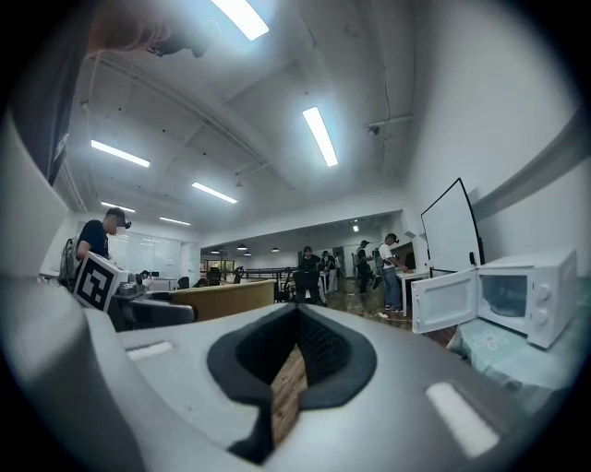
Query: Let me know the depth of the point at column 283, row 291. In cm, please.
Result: 329 cm
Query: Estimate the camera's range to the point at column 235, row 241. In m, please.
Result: 5.00 m
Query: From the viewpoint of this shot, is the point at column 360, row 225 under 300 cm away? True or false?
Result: false
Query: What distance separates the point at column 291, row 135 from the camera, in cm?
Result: 224 cm
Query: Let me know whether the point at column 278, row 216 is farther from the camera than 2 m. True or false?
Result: true
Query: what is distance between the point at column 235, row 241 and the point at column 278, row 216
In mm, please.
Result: 2049 mm
